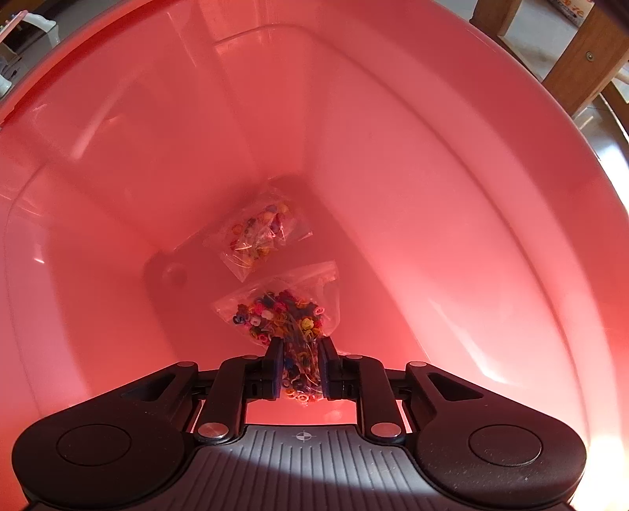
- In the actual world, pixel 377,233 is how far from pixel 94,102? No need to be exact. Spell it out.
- fifteen centimetres
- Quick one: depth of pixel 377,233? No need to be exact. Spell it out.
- sixteen centimetres
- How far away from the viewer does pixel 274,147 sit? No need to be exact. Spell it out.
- seventeen centimetres
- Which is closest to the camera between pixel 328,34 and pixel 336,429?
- pixel 336,429
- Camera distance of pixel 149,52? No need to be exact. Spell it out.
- seven centimetres
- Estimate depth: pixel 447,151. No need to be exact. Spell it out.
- eight centimetres
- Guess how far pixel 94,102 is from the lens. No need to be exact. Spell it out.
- eight centimetres
